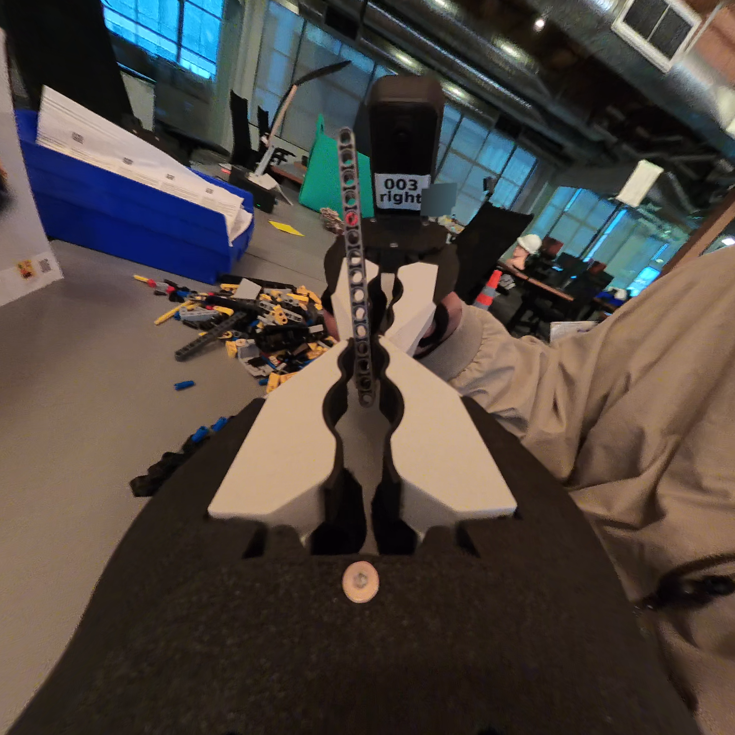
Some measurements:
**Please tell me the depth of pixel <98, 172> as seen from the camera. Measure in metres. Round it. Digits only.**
0.34

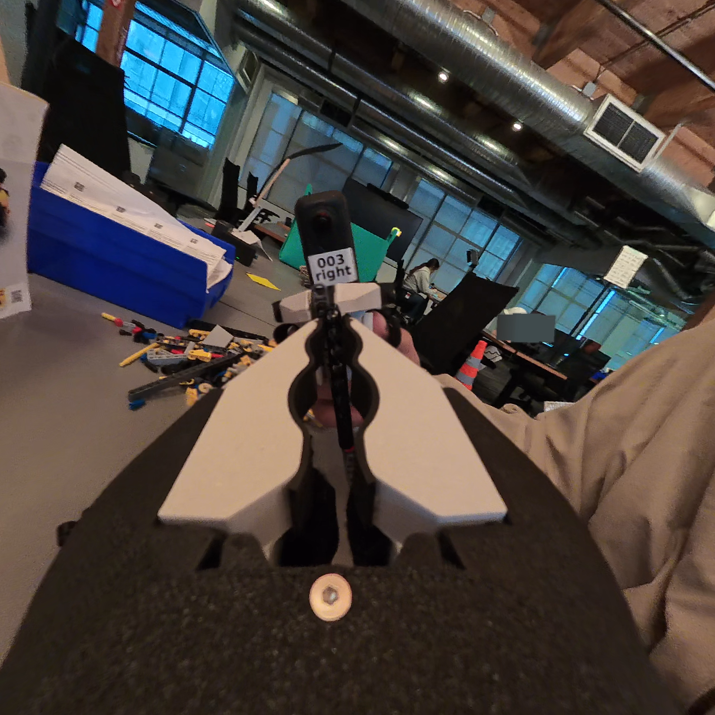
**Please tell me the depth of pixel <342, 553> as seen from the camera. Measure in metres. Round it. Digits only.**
0.27

